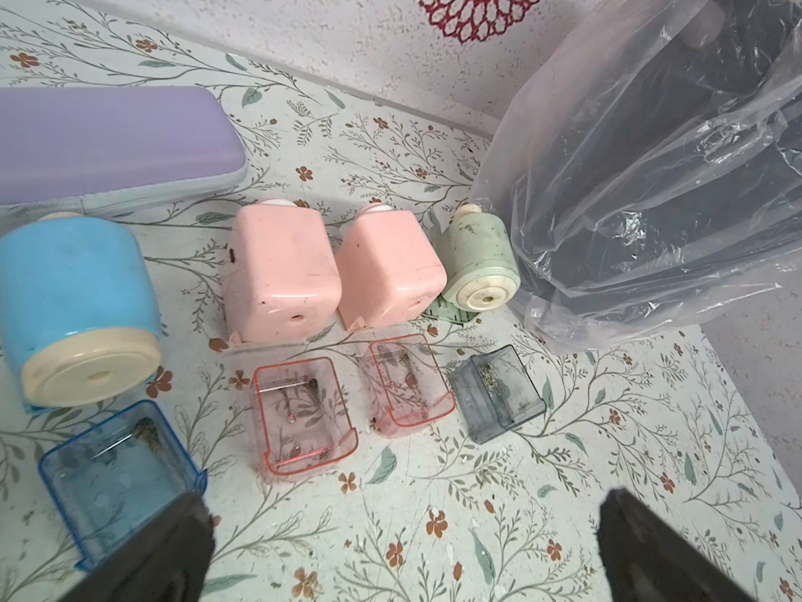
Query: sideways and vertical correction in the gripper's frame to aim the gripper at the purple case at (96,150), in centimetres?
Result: Left 18.8 centimetres, up 4.0 centimetres
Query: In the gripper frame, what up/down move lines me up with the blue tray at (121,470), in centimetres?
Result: Down 8.9 centimetres
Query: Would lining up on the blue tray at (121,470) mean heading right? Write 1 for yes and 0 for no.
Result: 0
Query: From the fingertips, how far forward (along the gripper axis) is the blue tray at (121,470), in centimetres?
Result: 8.4 centimetres
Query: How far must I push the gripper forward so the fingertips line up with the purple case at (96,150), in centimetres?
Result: 18.8 centimetres
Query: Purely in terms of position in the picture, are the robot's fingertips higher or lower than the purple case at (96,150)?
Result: Lower
